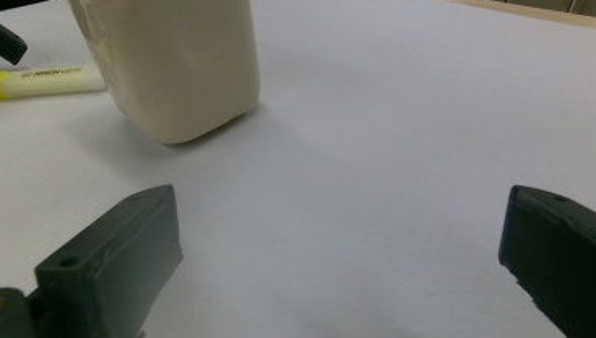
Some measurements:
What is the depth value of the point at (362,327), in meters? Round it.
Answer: 0.13
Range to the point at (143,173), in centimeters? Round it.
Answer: 20
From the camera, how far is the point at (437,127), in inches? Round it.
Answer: 9
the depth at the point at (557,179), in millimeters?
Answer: 180
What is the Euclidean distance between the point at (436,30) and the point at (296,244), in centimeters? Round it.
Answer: 27
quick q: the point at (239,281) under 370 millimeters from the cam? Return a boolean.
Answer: True
